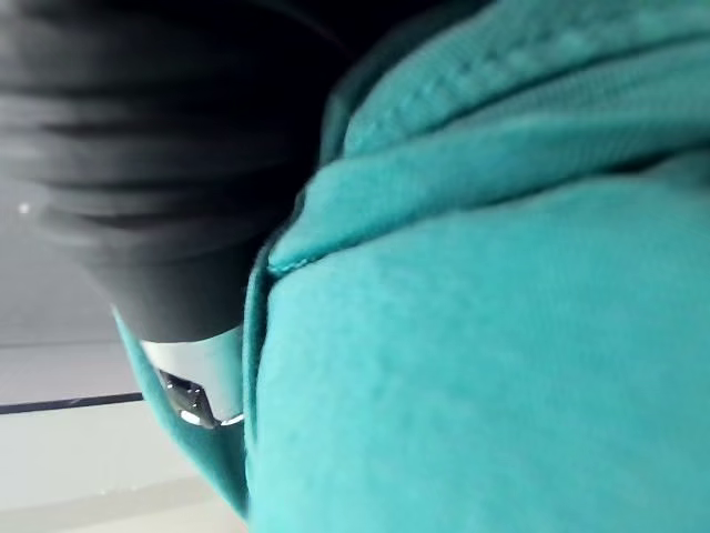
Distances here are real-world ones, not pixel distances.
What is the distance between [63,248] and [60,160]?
0.063ft

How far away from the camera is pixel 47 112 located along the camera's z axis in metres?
0.048

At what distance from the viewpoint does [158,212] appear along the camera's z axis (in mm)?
61

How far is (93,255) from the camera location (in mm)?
65

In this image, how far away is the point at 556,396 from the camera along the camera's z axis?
1.53 inches

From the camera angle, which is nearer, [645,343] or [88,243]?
[645,343]

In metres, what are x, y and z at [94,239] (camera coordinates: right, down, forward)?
(-0.047, -0.008, 0.063)

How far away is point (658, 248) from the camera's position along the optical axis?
0.124 ft

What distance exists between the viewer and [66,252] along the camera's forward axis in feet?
0.216

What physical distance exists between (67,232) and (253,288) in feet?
0.119

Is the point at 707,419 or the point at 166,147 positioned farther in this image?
the point at 166,147

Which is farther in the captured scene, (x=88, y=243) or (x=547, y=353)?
(x=88, y=243)

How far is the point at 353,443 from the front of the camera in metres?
0.047

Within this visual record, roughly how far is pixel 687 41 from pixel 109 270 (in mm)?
98

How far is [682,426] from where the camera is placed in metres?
0.033

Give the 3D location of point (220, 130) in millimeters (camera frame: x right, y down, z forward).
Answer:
(-21, -25, 55)

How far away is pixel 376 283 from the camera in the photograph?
5.1cm

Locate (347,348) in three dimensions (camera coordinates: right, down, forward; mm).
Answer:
(0, 10, 51)

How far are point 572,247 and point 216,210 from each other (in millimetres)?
58

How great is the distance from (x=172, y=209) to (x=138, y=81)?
0.021m

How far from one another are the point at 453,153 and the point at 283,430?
51mm
